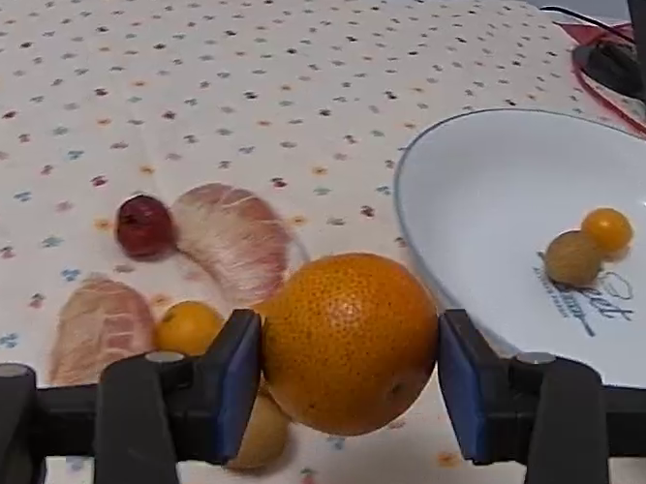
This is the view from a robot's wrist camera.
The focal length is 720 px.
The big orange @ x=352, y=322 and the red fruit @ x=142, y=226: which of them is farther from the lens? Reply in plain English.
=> As for the big orange @ x=352, y=322 and the red fruit @ x=142, y=226, the farther away is the red fruit.
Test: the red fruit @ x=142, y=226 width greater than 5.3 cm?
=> no
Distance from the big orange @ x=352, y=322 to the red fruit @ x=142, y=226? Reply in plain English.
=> The vector from the red fruit @ x=142, y=226 to the big orange @ x=352, y=322 has a length of 6.5 in.
